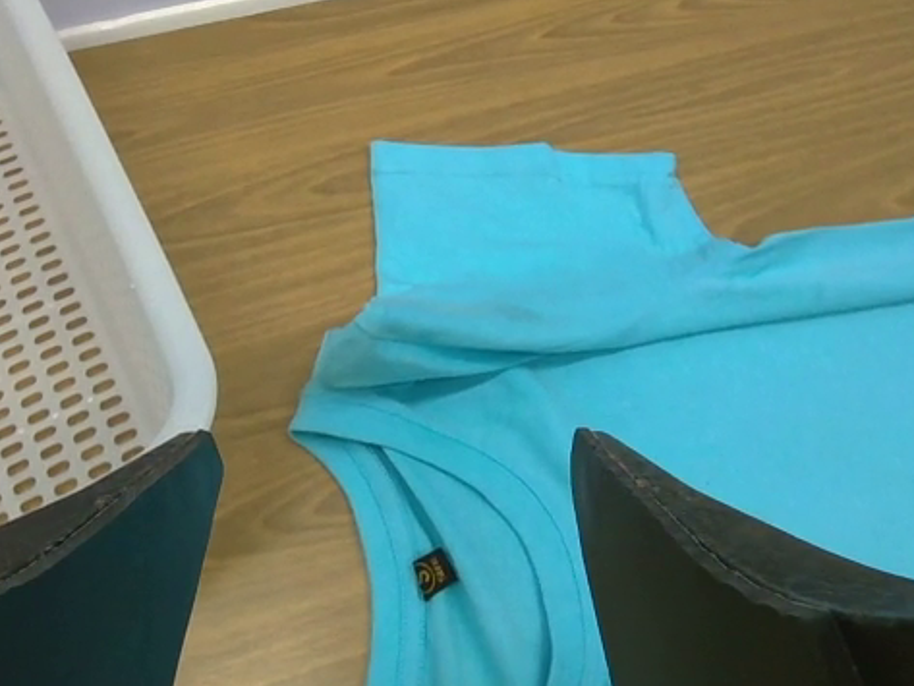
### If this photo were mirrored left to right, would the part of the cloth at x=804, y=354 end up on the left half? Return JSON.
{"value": "yes"}

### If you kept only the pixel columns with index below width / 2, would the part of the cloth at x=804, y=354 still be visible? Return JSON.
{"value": "no"}

